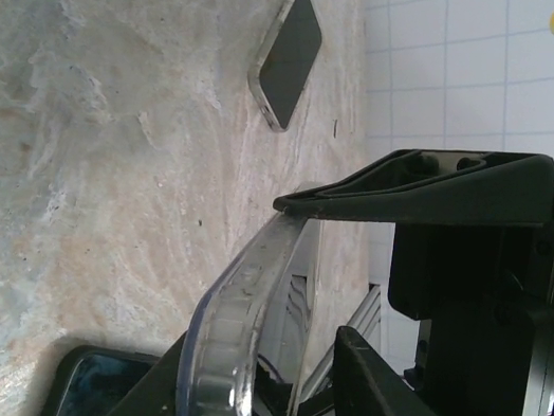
Input: Farther one, point [541, 123] or point [107, 166]?
Output: Point [541, 123] is the farther one.
Input: what is distance of point [180, 359] to the camera
Roughly is fine.
Output: It's roughly 7 cm from the lens.
Input: What is the Euclidean distance between point [133, 1] and point [123, 103]? Roughly is fine.
Output: It's about 6 cm.
Input: In the actual world, point [541, 123] is how far from point [107, 166]? Roughly is fine.
Output: About 65 cm apart.
Input: What distance separates point [133, 1] from the camera? Roughly is fine.
Output: That's 24 cm.
Input: If I drew a straight line from point [121, 85] to point [146, 328], how long would it be? Roughly is fine.
Output: The distance is about 15 cm.
Input: If I'm looking through this camera, how far away is point [121, 85]? Roughly is fine.
Output: 24 cm, roughly.
